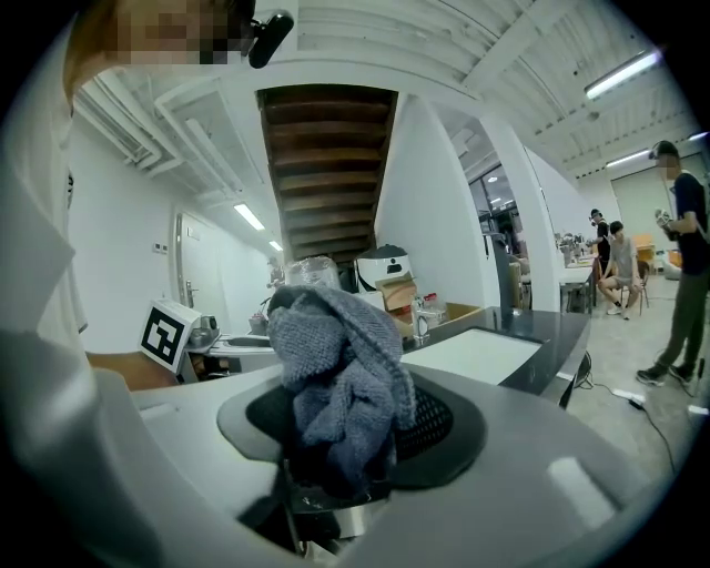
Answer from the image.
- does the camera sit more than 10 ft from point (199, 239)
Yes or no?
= no
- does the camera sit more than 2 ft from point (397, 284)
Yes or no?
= yes
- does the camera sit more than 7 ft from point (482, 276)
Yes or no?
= no
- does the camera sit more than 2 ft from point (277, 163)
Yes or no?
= yes
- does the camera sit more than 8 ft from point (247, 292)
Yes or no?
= yes
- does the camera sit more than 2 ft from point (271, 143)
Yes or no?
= yes
